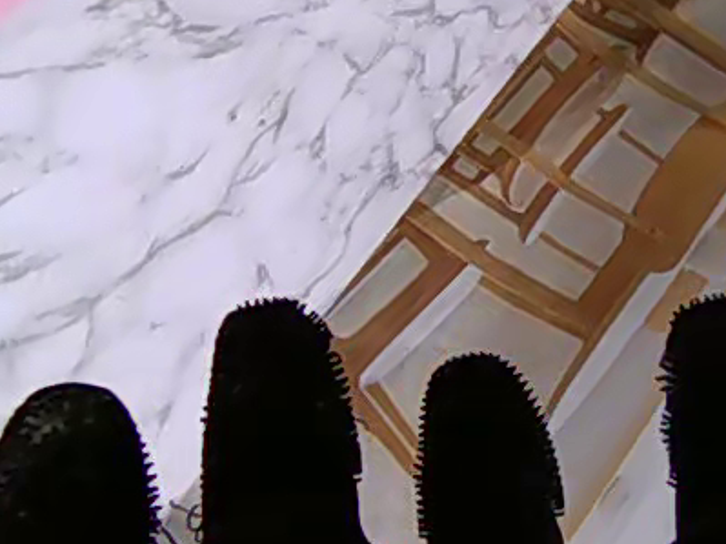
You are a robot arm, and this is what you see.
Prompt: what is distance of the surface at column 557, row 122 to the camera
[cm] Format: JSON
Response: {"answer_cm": 79.7}

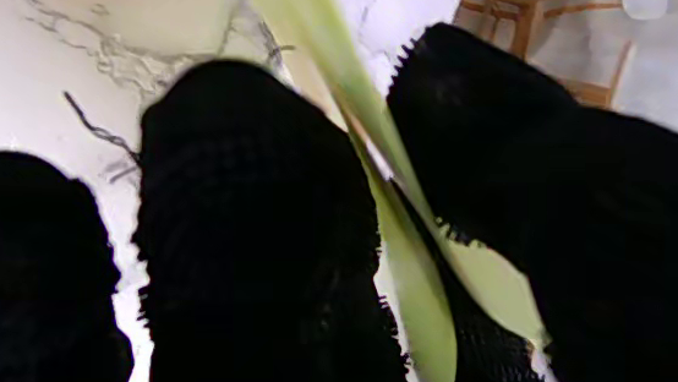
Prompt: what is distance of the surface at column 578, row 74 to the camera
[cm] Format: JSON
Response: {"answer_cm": 76.9}

